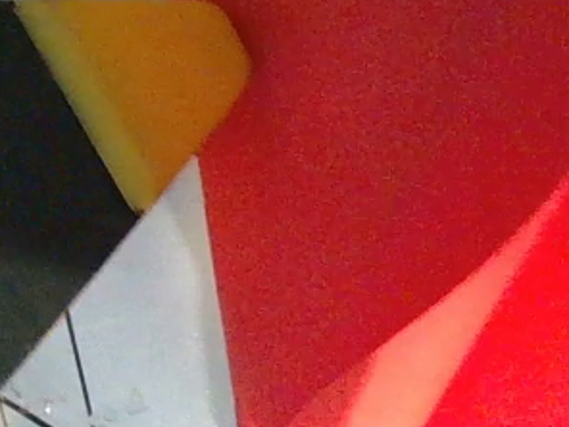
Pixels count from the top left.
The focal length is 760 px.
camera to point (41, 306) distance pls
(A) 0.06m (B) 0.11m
B
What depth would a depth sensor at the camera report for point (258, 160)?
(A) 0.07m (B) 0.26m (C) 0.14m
C
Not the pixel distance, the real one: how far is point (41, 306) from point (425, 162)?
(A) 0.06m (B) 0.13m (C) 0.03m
A
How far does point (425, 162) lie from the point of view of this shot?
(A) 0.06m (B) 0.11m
B
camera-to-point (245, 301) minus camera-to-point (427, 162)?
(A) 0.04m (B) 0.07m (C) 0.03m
A
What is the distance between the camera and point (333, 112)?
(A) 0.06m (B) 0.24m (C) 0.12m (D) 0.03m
C
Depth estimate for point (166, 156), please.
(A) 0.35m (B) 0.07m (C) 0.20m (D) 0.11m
D
